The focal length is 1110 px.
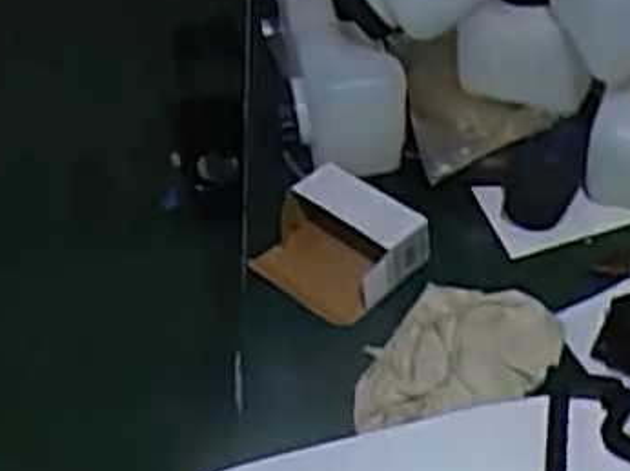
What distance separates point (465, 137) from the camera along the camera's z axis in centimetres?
104.3

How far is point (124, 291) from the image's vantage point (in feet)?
7.577

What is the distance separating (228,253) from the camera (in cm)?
204.4

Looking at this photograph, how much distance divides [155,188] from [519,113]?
1173mm

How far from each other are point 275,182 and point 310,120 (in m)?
0.069

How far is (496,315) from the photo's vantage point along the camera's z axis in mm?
937

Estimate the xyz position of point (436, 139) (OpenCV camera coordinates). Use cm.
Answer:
(11.3, -9.0, 103.3)

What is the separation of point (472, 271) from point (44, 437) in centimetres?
107.7

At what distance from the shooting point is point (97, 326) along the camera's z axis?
7.828 ft

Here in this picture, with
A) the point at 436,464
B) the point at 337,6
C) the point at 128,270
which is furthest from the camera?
the point at 128,270

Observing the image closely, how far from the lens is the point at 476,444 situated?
0.884 meters

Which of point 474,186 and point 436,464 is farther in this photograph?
point 474,186

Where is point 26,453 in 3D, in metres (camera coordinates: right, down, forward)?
(-0.469, 0.356, 1.855)

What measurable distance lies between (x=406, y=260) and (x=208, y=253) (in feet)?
3.608

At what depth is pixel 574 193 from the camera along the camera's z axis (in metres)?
1.040

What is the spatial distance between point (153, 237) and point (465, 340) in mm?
1338

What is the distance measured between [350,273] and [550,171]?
0.215 meters

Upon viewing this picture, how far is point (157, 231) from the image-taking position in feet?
7.139

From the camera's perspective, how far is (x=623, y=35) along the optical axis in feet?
3.352

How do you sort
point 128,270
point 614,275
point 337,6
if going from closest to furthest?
point 614,275 < point 337,6 < point 128,270

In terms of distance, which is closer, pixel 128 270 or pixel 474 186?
pixel 474 186

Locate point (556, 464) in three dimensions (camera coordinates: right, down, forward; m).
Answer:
(0.189, 0.180, 0.862)
